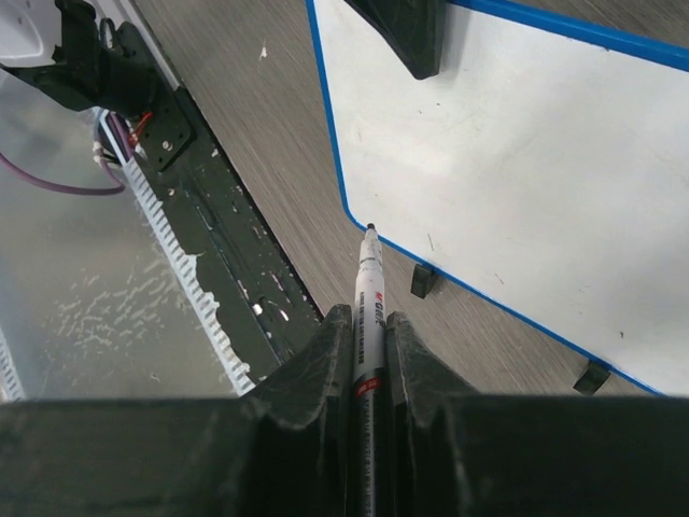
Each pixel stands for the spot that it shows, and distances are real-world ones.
Q: Report the point-to-point distance between the spot at x=662, y=386 and the spot at x=326, y=152. No need to be exact. Reply in plain English.
A: They're about 332mm apart.
Q: Report the point-to-point distance between the spot at x=575, y=306 and the spot at x=178, y=45. No need to be exact. Reply in plain English.
A: They're about 520mm apart.
Q: Report the point-to-point distance between the spot at x=17, y=439 and the spot at x=234, y=380. No need to be exact. Reply in plain English.
A: They're about 478mm apart.
